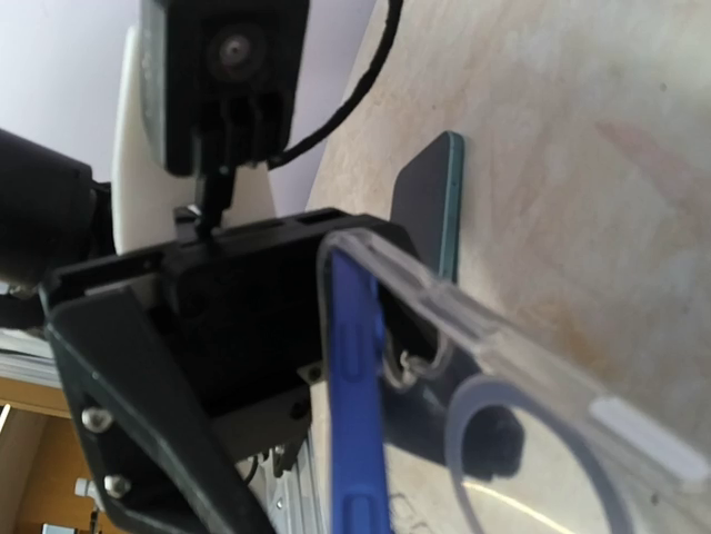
Pixel (x=384, y=120) has a depth from the camera of 42 centimetres.
Along the viewing axis, pixel (x=656, y=127) lies beyond pixel (x=208, y=492) by 6 centimetres.
The segment joining pixel (x=208, y=492) and pixel (x=656, y=127) has a length of 16 centimetres.
Pixel (x=684, y=197) is at a depth of 14 centimetres.
Along the camera's viewing axis, pixel (x=632, y=275) is 16 centimetres out.
Between pixel (x=564, y=250) and pixel (x=609, y=366), the greater distance from the camera belongs to pixel (x=564, y=250).
